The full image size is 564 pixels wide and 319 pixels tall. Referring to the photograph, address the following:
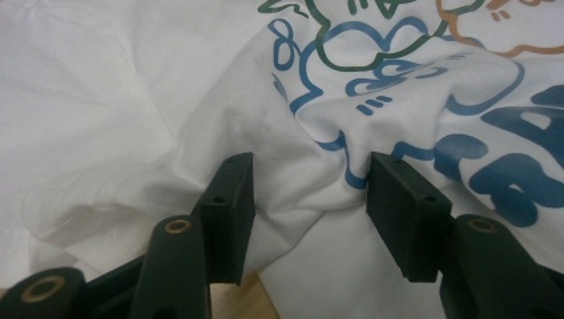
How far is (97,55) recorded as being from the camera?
14.6cm

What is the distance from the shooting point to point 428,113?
9.7 centimetres

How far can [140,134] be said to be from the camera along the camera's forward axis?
113 mm

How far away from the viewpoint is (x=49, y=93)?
0.137 meters

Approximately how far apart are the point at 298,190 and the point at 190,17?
0.362ft

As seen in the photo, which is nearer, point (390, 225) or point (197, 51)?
point (390, 225)

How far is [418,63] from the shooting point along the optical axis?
126 mm

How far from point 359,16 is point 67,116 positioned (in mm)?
139

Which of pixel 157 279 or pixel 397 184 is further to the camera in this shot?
pixel 397 184

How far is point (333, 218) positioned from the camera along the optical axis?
0.097 meters

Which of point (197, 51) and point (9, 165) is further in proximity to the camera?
point (197, 51)

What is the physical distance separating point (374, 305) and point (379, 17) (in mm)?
125

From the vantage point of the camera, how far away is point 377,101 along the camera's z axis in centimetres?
10.0

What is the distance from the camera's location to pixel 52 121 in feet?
0.428

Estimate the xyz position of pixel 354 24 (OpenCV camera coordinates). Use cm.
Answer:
(3.4, -6.4, 13.6)

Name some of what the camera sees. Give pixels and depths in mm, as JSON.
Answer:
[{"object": "shirt", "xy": [319, 165], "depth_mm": 97}]

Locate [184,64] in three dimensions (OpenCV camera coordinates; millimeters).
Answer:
(-45, -43, 131)

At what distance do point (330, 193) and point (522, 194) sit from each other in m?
0.055
